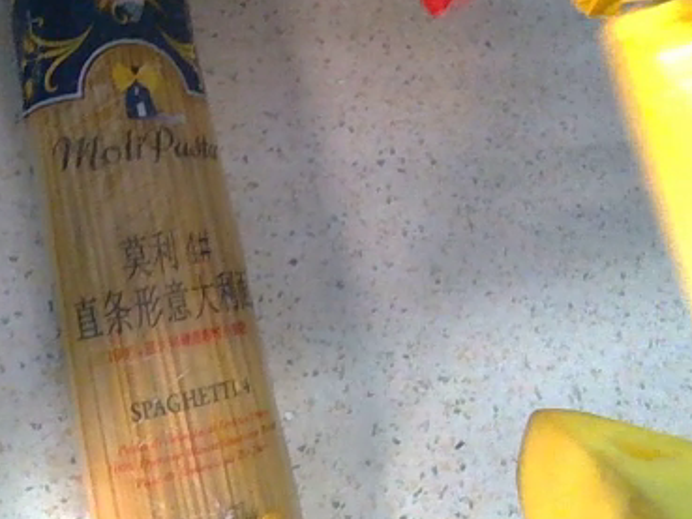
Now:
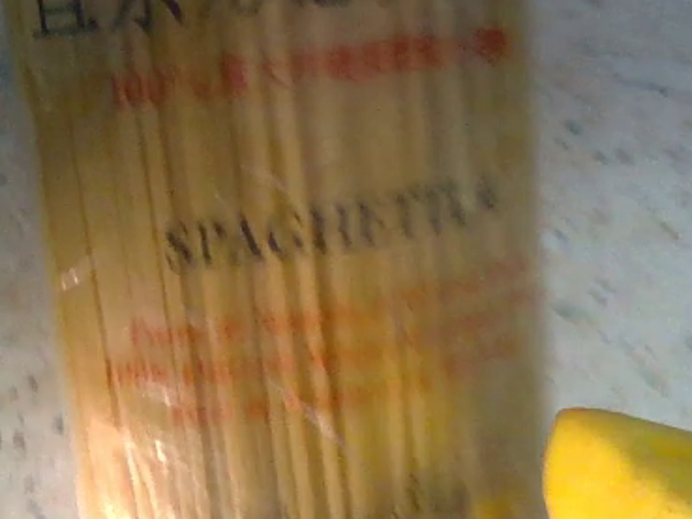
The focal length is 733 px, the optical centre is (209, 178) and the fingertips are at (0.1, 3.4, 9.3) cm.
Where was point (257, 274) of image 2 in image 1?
[165, 420]
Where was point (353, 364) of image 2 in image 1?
[204, 454]
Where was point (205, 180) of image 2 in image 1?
[143, 386]
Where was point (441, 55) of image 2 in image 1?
[220, 334]
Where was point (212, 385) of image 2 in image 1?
[151, 469]
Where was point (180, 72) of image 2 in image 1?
[132, 347]
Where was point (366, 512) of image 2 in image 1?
out of view
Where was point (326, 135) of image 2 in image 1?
[184, 366]
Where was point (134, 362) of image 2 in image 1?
[120, 463]
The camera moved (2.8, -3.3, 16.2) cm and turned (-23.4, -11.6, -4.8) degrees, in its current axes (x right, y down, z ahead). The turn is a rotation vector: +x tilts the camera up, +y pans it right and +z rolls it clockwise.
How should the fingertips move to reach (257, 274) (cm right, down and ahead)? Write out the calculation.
Match in image 1: (165, 420)
Lens distortion: small
With the camera's turn undone = (165, 420) rotated by (23.4, 11.6, 4.8) degrees = (308, 114)
Parallax in y = 114 - 274 = -160 px
Pixels from centre = 114 - 178 = -64 px
Depth = (focal length * move down - pixels from centre * move ahead) / parallax = (733 * (-3.3) - (-64) * 16.2) / (-160) = (-2418.9 - (-1036.8)) / (-160) = -1382.1 / (-160) = 8.6 cm
Right of the camera = (x - centre x) * depth / focal length = (257 - 209) * 8.6 / 733 = 0.6 cm
Down from the camera = (y - centre y) * depth / focal length = (274 - 178) * 8.6 / 733 = 1.1 cm
Offset = (right, down, depth) - fingertips = (0.6, 1.1, 8.6) - (0.1, 3.4, 9.3) = (0.5, -2.3, -0.7) cm
Would the fingertips close on that exact spot? no
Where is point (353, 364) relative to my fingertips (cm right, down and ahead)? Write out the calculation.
Match in image 1: (204, 454)
Lens distortion: small
With the camera's turn undone = (204, 454) rotated by (23.4, 11.6, 4.8) degrees = (342, 149)
Parallax in y = 149 - 364 = -215 px
Pixels from centre = 149 - 178 = -29 px
Depth = (focal length * move down - pixels from centre * move ahead) / parallax = (733 * (-3.3) - (-29) * 16.2) / (-215) = (-2418.9 - (-469.8)) / (-215) = -1949.1 / (-215) = 9.1 cm
Right of the camera = (x - centre x) * depth / focal length = (353 - 209) * 9.1 / 733 = 1.8 cm
Down from the camera = (y - centre y) * depth / focal length = (364 - 178) * 9.1 / 733 = 2.3 cm
Offset = (right, down, depth) - fingertips = (1.8, 2.3, 9.1) - (0.1, 3.4, 9.3) = (1.7, -1.1, -0.2) cm
Would the fingertips close on that exact spot? maybe
